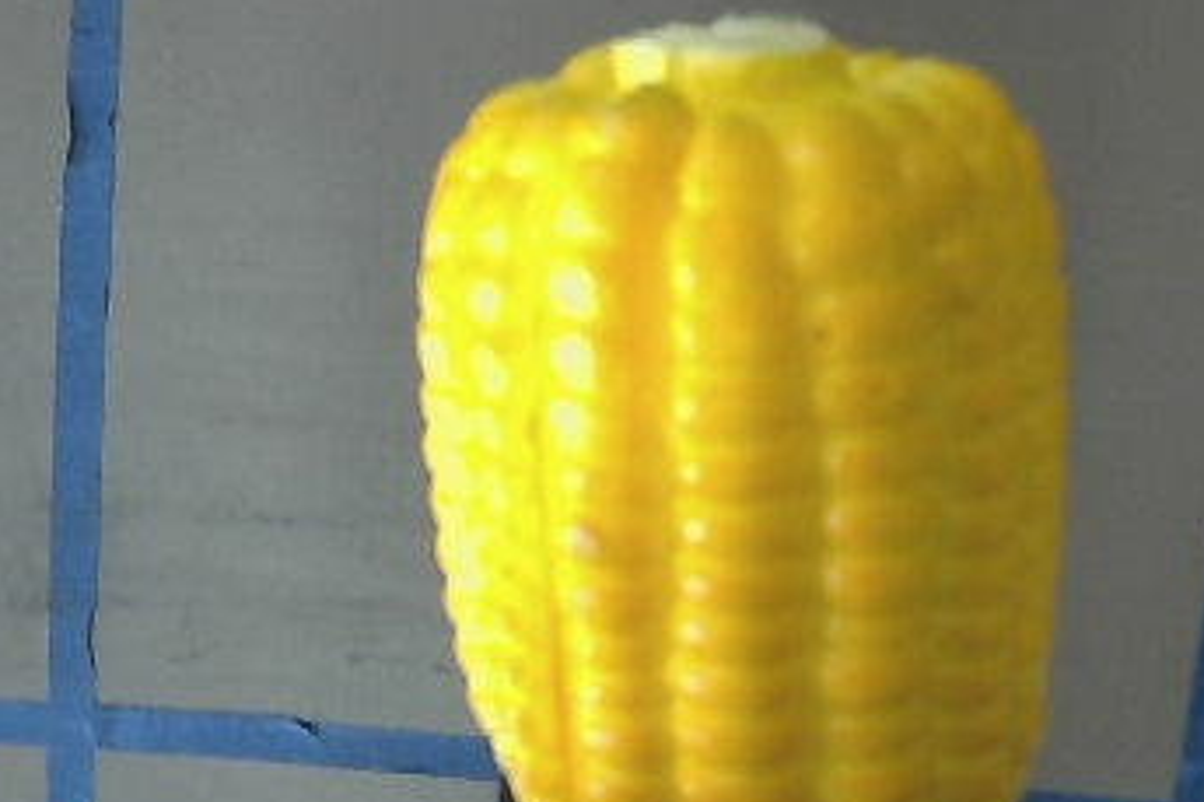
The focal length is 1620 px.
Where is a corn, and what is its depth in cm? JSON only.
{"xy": [740, 274], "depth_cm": 10.8}
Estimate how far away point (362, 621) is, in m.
0.341
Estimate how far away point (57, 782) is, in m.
0.349
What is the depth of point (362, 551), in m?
0.339
